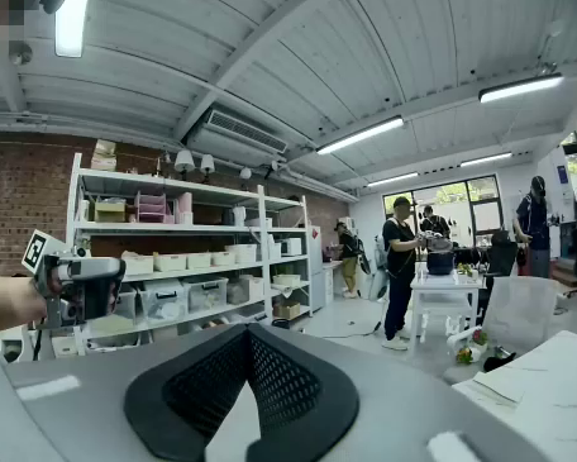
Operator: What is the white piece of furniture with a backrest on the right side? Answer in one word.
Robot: Chair
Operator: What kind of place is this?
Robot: It is an indoor workshop or office-like room with a brick wall, white shelving and work tables.
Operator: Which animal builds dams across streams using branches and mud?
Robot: Beavers build dams across streams using branches and mud.
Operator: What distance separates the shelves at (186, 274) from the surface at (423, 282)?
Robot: 2.16 m
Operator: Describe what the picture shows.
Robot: A wide-angle view of a bright workroom shows white shelves full of bins on the left, people standing around a white table on the right, and a black gripper in the foreground.
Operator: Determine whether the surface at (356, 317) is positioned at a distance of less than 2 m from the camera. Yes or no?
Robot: no
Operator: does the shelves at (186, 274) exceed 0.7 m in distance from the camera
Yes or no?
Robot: yes
